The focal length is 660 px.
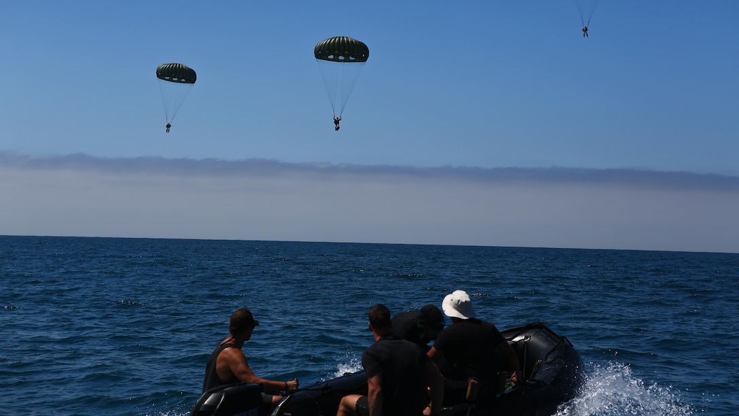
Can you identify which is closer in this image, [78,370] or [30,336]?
[78,370]

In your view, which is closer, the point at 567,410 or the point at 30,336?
the point at 567,410

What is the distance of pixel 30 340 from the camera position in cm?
1706

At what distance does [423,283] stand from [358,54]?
1657cm

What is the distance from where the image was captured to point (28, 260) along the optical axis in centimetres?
6738

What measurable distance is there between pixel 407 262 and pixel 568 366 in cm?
6435

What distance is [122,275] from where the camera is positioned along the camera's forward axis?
4284 centimetres

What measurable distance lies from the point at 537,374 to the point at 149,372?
26.4ft

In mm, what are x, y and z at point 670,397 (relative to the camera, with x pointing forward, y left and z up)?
(12289, -5606, -3520)

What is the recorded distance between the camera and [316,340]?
1708 cm

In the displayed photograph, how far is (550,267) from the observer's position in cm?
6744

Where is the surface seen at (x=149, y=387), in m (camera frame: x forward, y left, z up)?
(12.44, 4.14, -3.37)

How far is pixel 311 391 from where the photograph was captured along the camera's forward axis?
308 inches

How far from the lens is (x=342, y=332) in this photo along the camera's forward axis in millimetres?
18438

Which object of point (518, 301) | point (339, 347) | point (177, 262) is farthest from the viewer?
point (177, 262)

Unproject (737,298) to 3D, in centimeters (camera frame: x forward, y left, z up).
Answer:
(3394, -1890, -463)

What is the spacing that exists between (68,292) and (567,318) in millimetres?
21671

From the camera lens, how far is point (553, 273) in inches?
2154

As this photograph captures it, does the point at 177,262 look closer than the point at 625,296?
No

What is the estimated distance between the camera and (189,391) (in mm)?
12141

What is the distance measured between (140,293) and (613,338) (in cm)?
2118

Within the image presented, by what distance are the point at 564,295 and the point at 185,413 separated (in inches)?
969

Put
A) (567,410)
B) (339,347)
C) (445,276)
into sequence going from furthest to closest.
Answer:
(445,276), (339,347), (567,410)
